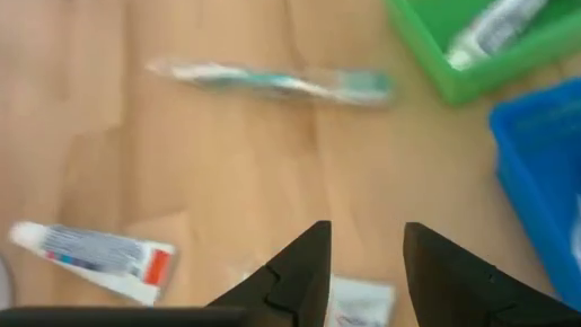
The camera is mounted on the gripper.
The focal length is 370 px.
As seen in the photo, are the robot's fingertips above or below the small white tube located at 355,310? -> Above.
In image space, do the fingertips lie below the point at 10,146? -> Yes.
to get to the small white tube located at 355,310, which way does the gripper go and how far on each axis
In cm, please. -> 0.3 cm left; 7.7 cm down; 5.5 cm forward.
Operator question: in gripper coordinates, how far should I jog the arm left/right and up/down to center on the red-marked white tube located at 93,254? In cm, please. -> 15.9 cm left; 6.7 cm down.
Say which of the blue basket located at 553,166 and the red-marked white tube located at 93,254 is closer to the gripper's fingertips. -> The blue basket.
